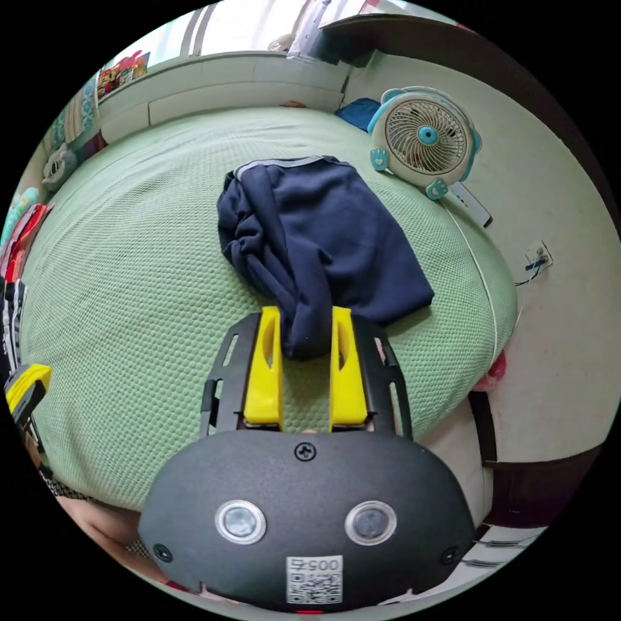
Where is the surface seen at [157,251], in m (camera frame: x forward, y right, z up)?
(0.200, -0.231, 0.095)

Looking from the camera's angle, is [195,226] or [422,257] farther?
[422,257]

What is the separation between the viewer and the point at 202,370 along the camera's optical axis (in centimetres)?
16.9

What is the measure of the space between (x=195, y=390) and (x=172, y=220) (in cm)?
26.6

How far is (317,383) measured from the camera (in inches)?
7.38

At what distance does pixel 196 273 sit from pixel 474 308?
0.480 meters

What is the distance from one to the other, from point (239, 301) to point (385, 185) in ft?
1.475

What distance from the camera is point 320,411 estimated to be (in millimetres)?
179

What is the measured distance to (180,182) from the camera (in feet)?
0.834

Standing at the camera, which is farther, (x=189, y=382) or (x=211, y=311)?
(x=211, y=311)

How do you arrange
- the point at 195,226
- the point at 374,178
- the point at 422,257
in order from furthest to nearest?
the point at 374,178, the point at 422,257, the point at 195,226

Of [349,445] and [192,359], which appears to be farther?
[192,359]

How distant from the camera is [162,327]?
6.63 inches

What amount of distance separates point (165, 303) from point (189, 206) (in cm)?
18.5

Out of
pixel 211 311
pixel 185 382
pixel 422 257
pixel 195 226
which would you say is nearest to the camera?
pixel 185 382

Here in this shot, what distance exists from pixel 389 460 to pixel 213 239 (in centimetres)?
28.6

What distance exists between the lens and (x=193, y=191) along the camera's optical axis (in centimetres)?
25.1

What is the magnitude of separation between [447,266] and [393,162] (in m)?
0.346

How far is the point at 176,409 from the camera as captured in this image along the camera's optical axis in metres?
0.144

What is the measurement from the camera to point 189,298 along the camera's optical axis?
0.192 metres

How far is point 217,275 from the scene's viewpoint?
0.208 metres

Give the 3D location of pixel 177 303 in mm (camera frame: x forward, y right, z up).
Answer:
(186, -167, 15)

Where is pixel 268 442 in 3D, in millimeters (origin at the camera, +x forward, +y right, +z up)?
(46, -14, -38)
